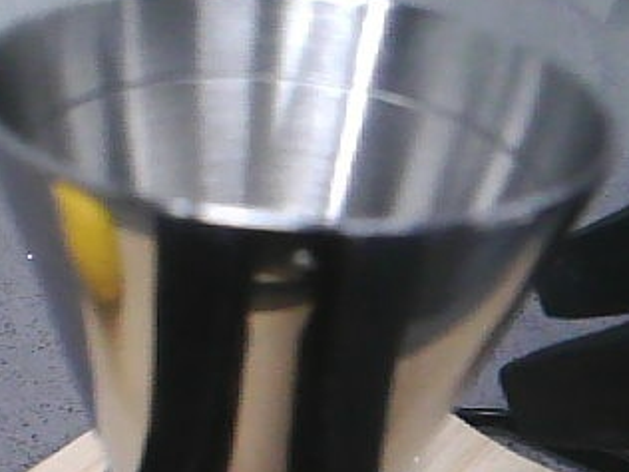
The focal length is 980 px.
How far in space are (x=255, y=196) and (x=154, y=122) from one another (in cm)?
1.4

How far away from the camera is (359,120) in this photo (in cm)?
10.7

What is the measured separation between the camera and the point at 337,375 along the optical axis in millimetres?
66

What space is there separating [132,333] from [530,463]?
0.28 metres

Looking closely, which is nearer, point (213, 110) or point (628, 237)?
point (213, 110)

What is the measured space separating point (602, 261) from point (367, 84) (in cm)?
21.6

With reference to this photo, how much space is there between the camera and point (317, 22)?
0.10 m

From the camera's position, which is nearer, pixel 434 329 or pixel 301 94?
pixel 434 329

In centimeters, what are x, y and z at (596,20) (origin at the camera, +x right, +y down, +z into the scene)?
(23.6, -18.1, 85.5)

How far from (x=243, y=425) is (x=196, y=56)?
1.81 inches

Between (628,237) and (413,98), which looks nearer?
(413,98)

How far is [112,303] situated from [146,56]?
40 millimetres

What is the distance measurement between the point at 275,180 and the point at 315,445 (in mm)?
42

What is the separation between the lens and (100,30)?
0.307 ft

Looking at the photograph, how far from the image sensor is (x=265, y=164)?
0.11 m

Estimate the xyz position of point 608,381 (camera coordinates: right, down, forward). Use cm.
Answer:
(7.0, 3.5, 24.2)

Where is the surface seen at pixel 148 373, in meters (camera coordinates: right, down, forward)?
(-0.012, 0.010, 0.067)

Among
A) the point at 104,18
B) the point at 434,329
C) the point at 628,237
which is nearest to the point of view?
the point at 434,329

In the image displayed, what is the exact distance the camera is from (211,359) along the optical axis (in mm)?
64

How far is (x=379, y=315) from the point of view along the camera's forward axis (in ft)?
0.21

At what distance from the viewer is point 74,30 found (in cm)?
9.1

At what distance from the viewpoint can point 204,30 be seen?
100mm

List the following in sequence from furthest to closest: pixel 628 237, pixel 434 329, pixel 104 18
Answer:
pixel 628 237 → pixel 104 18 → pixel 434 329
